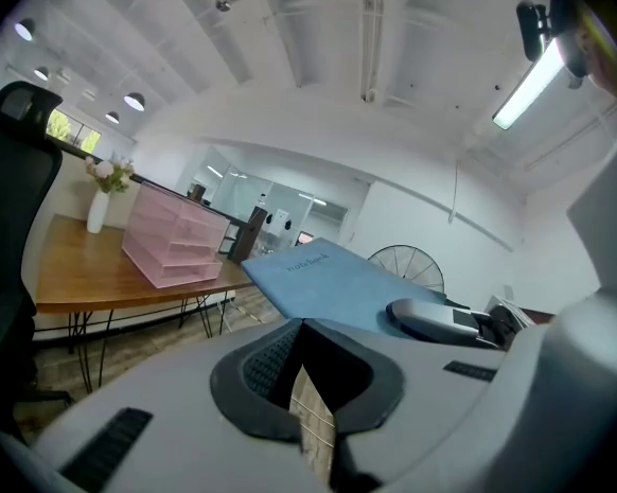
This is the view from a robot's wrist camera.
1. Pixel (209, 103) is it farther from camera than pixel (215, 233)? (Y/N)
Y
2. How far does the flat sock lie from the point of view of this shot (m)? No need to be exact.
This photo doesn't show any flat sock.
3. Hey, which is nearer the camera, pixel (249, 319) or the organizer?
the organizer
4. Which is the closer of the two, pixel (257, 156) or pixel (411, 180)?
pixel (411, 180)
